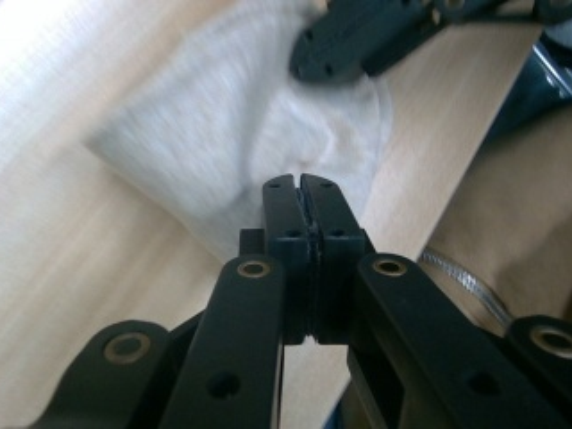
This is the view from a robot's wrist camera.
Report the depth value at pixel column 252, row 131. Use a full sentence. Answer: Seen from the camera, pixel column 252, row 131 lies at a depth of 101 mm.
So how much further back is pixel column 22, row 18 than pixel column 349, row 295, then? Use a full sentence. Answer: Depth-wise, pixel column 22, row 18 exceeds pixel column 349, row 295 by 33 mm.
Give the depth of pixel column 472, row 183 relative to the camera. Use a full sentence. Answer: Pixel column 472, row 183 lies at roughly 210 mm from the camera.
